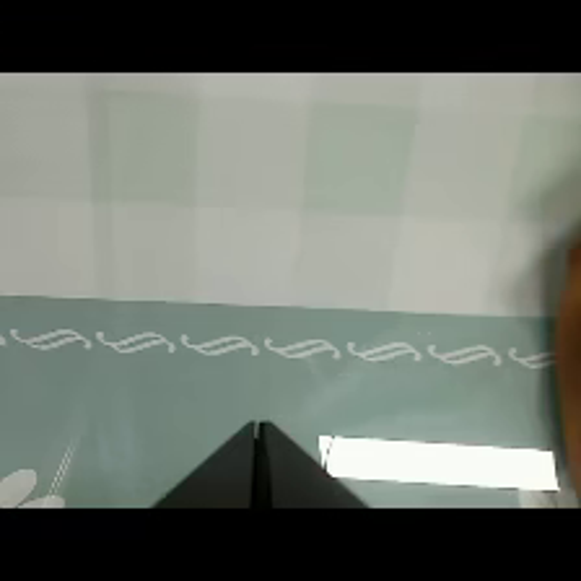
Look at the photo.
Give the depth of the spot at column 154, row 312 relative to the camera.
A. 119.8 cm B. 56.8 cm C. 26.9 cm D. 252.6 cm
C
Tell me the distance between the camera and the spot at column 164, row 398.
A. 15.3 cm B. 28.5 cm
B
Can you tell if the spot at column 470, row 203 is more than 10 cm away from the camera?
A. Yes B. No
A
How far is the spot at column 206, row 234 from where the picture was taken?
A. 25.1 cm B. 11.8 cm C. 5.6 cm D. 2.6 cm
A
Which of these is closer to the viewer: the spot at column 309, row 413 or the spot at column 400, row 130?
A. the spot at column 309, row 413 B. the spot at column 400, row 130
B
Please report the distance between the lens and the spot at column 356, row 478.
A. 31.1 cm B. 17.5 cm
A
